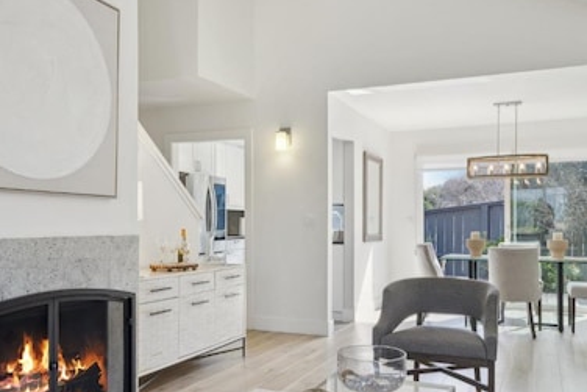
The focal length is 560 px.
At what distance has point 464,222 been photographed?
7.63 m

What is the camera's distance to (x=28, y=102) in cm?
258

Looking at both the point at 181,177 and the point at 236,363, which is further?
the point at 181,177

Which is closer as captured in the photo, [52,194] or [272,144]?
[52,194]

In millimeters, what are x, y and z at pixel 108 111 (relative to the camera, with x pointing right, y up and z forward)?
(-968, 438, 3025)

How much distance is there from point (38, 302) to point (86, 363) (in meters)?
0.51

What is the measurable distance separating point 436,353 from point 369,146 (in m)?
4.15

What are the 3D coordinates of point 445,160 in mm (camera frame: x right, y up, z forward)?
(2040, 474, 7513)

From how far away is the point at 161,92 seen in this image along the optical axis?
17.9 feet

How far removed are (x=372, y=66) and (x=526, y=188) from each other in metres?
3.20

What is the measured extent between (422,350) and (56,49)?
2387 mm

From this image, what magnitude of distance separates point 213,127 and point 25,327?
3680 mm

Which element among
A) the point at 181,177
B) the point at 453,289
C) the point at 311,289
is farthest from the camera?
the point at 181,177

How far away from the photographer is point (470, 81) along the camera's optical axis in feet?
16.4

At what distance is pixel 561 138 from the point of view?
6842 millimetres

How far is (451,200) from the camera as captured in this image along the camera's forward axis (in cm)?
772

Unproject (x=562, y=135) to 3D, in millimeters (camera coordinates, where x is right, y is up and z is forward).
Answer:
(3296, 740, 6839)

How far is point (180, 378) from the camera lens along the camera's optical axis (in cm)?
394

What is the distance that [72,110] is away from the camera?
281 centimetres

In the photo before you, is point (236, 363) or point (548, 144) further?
point (548, 144)

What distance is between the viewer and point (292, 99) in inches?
218

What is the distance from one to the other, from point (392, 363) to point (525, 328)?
164 inches

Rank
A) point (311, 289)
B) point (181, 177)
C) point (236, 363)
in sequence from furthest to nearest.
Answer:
point (181, 177), point (311, 289), point (236, 363)
